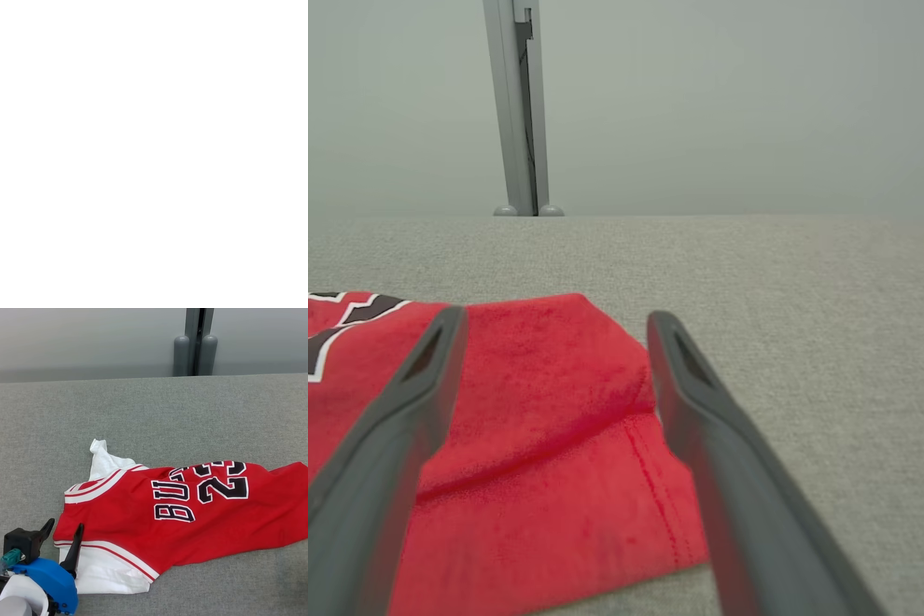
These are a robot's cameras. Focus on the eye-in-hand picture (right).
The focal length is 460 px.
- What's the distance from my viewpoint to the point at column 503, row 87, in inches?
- The distance from the camera to the point at column 503, row 87 is 22.8 inches.
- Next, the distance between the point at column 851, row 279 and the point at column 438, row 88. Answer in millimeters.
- The 3D distance between the point at column 851, row 279 and the point at column 438, row 88 comes to 542 millimeters.
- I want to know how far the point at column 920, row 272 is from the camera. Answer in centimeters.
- From where the picture was taken, the point at column 920, row 272 is about 32.5 centimeters away.
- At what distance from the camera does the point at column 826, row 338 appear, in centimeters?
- The estimated depth of the point at column 826, row 338 from the camera is 26.2 centimeters.
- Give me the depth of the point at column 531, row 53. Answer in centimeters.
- Looking through the camera, the point at column 531, row 53 is about 55.6 centimeters away.
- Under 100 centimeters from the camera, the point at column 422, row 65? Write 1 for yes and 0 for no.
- 1
